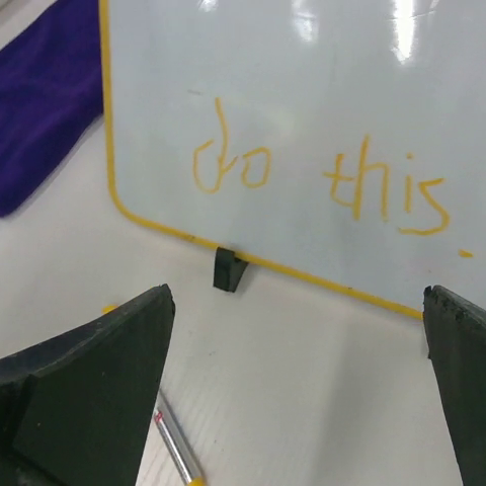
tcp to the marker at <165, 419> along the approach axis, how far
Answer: approx. 0.009 meters
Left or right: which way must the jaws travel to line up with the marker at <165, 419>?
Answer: left
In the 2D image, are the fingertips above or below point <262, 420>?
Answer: above
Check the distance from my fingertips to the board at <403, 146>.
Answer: approx. 0.132 meters
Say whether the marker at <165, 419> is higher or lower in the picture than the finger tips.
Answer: lower
